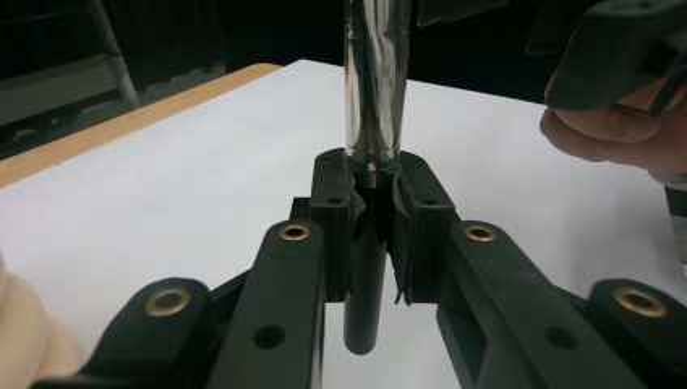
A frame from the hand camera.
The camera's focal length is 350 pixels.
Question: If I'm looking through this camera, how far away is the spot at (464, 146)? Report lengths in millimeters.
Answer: 371 mm.

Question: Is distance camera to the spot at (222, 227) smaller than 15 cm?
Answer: No.

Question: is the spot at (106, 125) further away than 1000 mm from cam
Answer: No.

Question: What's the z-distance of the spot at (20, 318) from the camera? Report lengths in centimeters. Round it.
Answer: 14 cm.

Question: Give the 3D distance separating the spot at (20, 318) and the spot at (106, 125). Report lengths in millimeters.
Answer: 375 mm.

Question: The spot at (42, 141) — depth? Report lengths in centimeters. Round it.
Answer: 161 cm.

